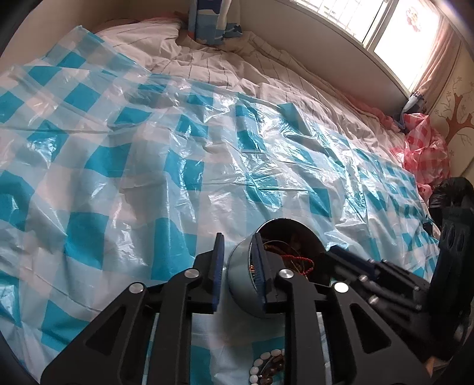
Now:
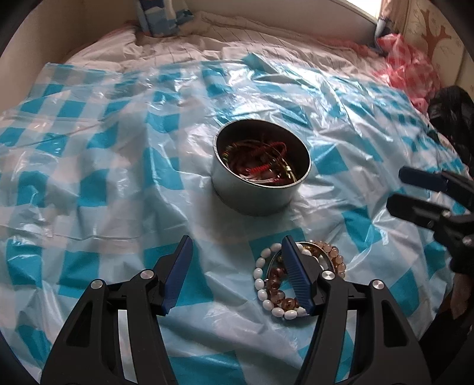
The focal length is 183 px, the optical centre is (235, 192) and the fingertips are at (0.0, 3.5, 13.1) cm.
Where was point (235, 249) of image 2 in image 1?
[239, 350]
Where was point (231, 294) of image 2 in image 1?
out of view
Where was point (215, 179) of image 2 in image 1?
[232, 276]
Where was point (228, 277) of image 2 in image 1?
[230, 374]
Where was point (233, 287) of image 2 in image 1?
[232, 382]
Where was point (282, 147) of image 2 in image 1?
[310, 266]
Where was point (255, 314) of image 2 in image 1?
out of view
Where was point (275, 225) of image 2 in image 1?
[277, 329]
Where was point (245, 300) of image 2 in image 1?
out of view
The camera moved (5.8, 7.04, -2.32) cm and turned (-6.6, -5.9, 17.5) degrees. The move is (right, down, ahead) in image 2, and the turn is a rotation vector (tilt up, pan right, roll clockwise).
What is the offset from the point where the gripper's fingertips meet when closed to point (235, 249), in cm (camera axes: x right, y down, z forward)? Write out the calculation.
Same point in image 1: (239, 350)
Lens distortion: too large to triangulate
Depth by eye ≈ 15.8 cm
Right of the camera ≈ 0.0 cm
Down from the camera ≈ 5.1 cm
Offset = (right, down, depth) − fingertips = (0.0, 5.1, 15.8) − (0.0, 3.5, 13.1) = (0.0, 1.6, 2.7) cm
Between the fingers? no
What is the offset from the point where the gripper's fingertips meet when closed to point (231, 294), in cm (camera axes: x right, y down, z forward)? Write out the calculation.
Same point in image 1: out of view, so can't triangulate
Depth by eye ≈ 12.3 cm
Right of the camera ≈ -0.3 cm
Down from the camera ≈ 7.7 cm
Offset = (right, down, depth) − fingertips = (-0.3, 7.7, 12.3) − (0.0, 3.5, 13.1) = (-0.3, 4.2, -0.8) cm
Between the fingers? no
